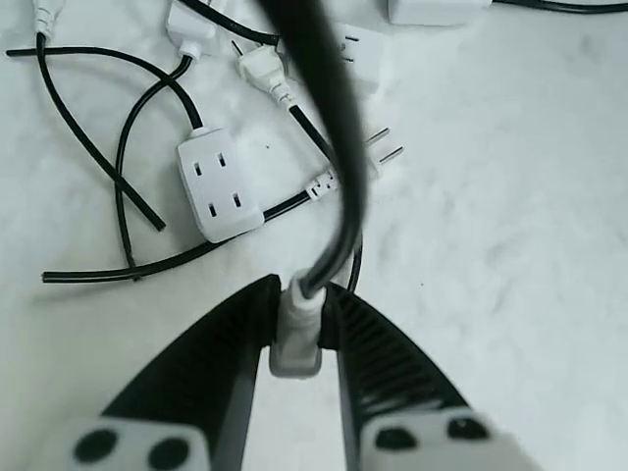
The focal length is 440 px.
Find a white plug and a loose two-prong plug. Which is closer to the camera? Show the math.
White plug: pixel (294, 342), depth ~ 12.7 cm
Loose two-prong plug: pixel (375, 169), depth ~ 22.1 cm
Comparison: 12.7 < 22.1
Closer to the camera: white plug
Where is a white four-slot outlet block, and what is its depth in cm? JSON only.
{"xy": [218, 185], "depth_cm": 20.9}
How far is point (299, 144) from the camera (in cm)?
23.4
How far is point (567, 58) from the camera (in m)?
0.25
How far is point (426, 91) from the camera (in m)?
0.24
